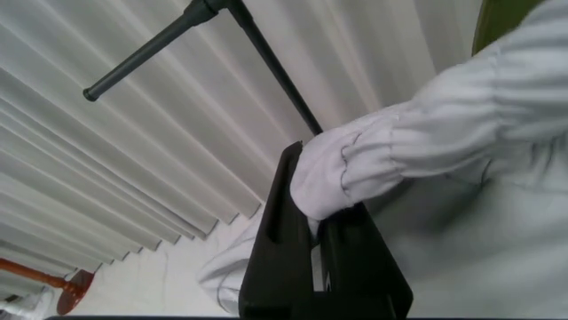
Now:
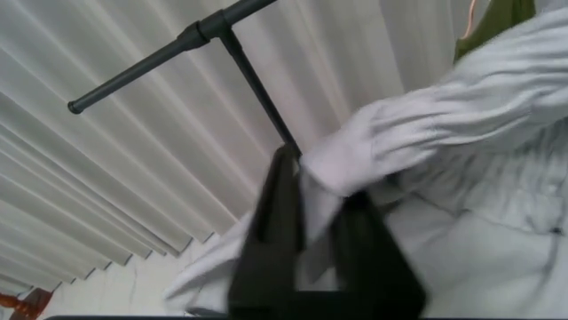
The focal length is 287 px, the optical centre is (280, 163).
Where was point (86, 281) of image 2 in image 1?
[123, 262]
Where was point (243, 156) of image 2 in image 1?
[263, 136]
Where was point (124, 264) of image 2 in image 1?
[155, 249]
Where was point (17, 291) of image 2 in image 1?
[63, 272]
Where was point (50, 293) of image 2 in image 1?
[92, 274]
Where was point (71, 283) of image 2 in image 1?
[110, 264]
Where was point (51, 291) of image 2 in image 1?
[93, 272]
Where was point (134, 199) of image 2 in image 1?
[160, 185]
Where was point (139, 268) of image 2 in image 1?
[170, 253]
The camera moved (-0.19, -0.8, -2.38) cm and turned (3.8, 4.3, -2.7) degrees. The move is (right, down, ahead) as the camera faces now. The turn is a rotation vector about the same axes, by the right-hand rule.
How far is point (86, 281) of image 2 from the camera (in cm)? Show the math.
Same point in image 1: (123, 262)
Lens distortion: small
With the camera's turn undone = (123, 262) rotated by (-3.8, -4.3, 2.7) degrees = (84, 280)
Parallax in x = 84 - 86 = -2 px, too small to triangulate
Depth by eye: about 203.7 cm
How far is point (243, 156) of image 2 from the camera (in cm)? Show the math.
Same point in image 1: (263, 136)
Lens distortion: small
With the camera's turn undone = (263, 136) rotated by (-3.8, -4.3, 2.7) degrees = (242, 154)
Parallax in y = 154 - 156 = -2 px, too small to triangulate
Depth by eye: about 139.1 cm
